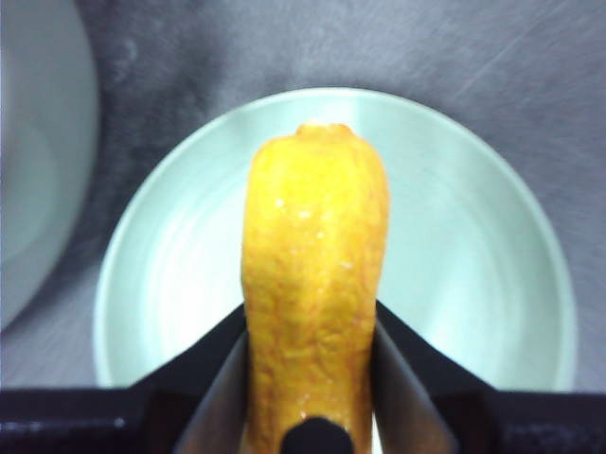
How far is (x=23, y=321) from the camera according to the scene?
0.212 metres

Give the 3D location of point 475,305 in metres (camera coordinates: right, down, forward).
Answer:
(0.078, 0.038, 0.203)

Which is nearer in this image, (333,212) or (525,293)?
(333,212)

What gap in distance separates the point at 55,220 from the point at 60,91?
2.20 inches

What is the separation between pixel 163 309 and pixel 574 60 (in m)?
0.239

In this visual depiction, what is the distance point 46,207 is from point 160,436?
13.2 centimetres

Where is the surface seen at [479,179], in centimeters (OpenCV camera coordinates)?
(7.6, -2.1, 19.4)

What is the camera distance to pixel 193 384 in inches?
3.18

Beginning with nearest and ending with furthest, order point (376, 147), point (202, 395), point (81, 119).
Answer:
point (202, 395)
point (81, 119)
point (376, 147)

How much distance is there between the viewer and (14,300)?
17.4 centimetres

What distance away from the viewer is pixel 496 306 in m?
0.201

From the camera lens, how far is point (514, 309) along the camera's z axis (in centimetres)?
19.8

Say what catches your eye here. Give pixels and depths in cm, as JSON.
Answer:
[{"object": "corn", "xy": [314, 273], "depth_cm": 9.1}, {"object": "plate", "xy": [483, 255], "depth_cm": 20.2}]

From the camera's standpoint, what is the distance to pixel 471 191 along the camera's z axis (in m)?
0.198

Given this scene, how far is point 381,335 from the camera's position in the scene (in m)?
0.105

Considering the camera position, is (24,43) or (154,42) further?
(154,42)

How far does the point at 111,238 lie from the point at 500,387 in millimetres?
199

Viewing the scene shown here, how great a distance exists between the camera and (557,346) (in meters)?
0.183
